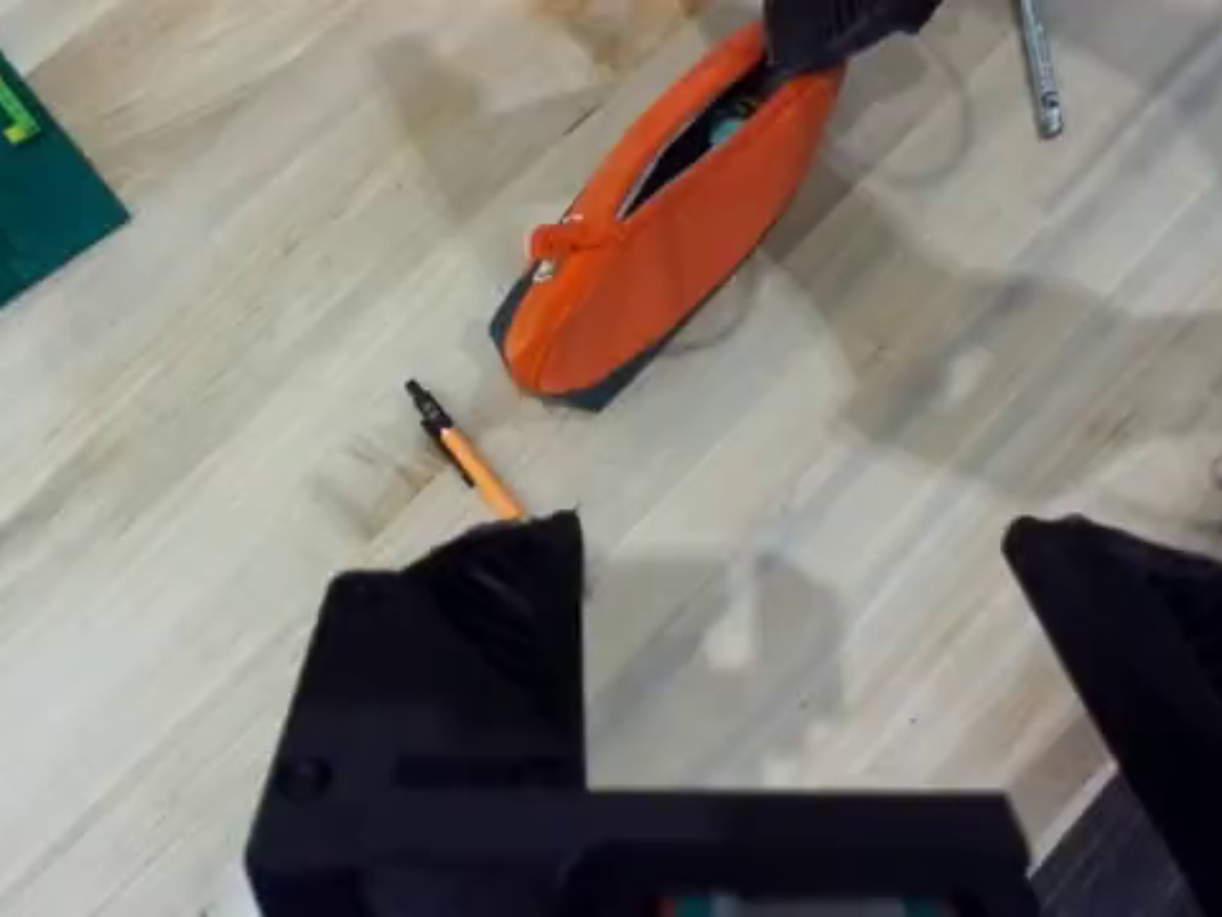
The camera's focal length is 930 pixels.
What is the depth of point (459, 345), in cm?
49.6
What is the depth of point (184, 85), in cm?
51.2
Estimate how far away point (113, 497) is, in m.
0.47
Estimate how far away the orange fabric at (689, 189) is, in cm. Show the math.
Physical size ≈ 19.1 cm
Opposite edges: (517, 381), (787, 82)
Size in pixels = √((787 − 517)² + (381 − 82)²) = 403 px
Distance = focal length × physical size / size in pixels = 930 × 19.1 / 403 = 44.1 cm
